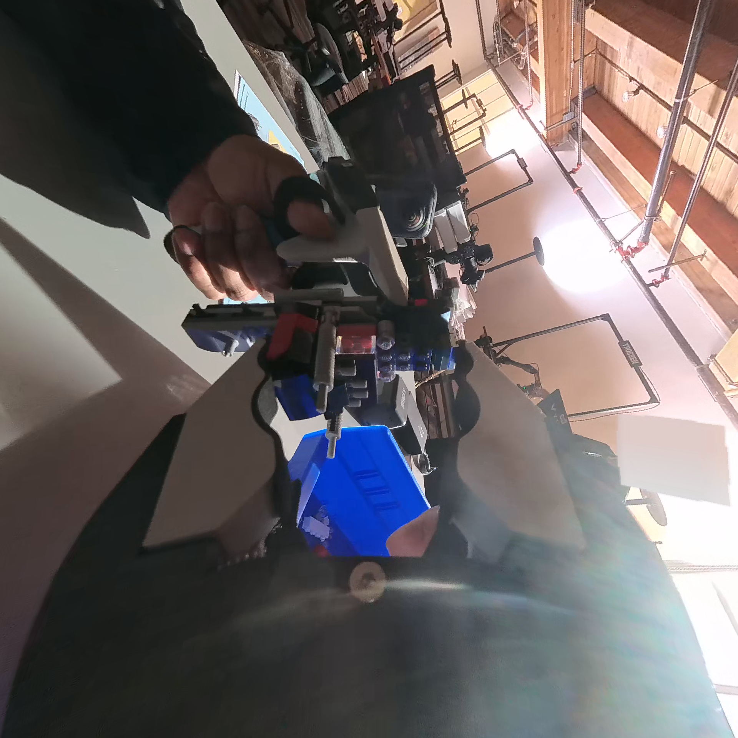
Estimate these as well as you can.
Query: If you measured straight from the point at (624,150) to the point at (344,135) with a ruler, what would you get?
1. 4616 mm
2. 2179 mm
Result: 1
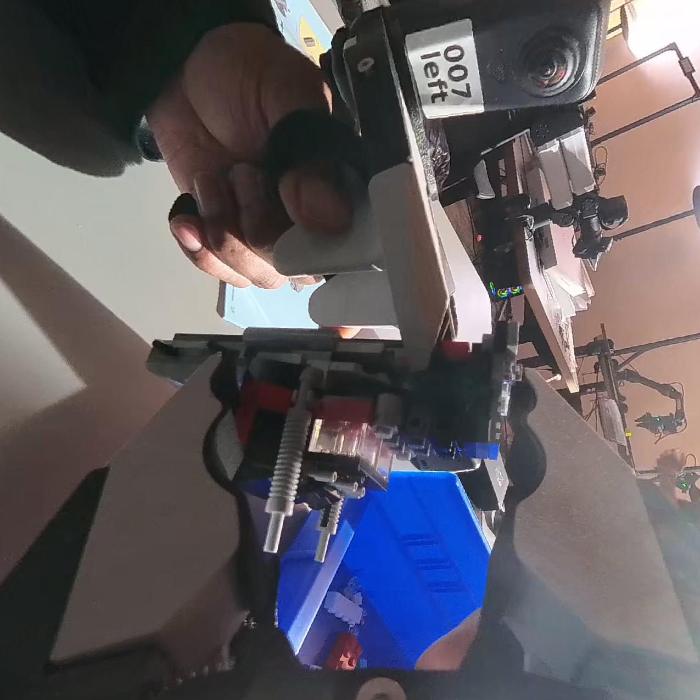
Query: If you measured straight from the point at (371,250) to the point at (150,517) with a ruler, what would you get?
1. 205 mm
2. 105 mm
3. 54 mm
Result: 2
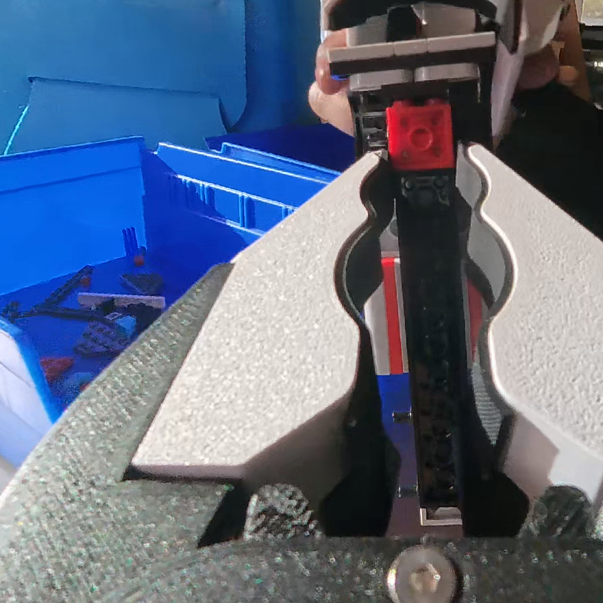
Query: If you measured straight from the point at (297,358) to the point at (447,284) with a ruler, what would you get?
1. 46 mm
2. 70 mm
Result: 2
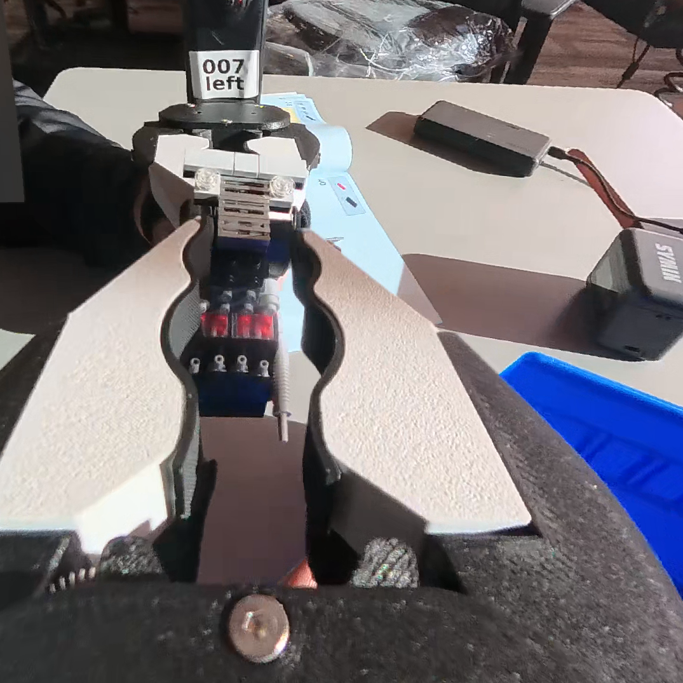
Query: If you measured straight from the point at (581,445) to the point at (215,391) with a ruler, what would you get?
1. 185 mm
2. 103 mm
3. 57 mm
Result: 1
